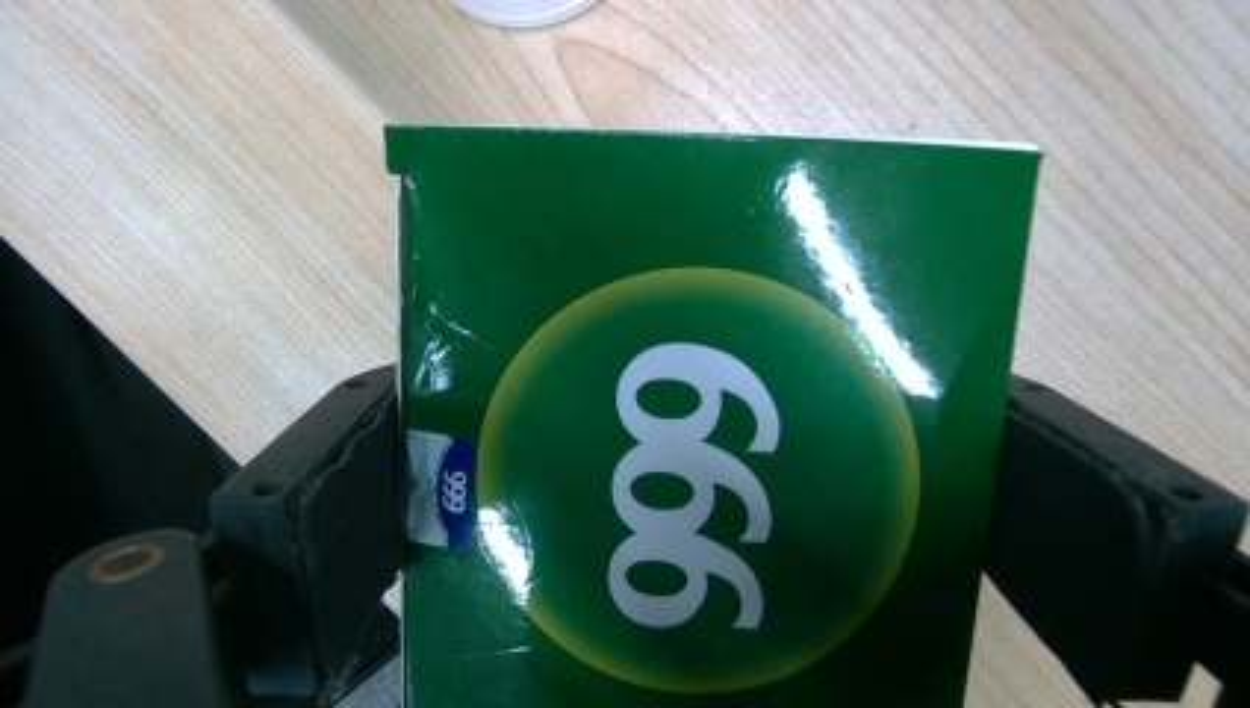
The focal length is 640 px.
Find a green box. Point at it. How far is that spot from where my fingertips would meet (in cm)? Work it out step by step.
Where the fingertips would meet: pixel (674, 391), depth ≈ 11.2 cm
Green box: pixel (709, 317), depth ≈ 7.5 cm
Ahead = object depth − fingertip depth = 7.5 − 11.2 = -3.7 cm
Right of the fingertips ≈ 0.1 cm
Down from the fingertips ≈ -1.1 cm
Straight-line distance = √(ahead² + right² + down²) = √((-3.7)² + 0.1² + (-1.1)²) = 3.9 cm
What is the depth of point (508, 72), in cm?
14.7
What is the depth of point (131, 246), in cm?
16.0
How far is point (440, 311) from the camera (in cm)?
7.6
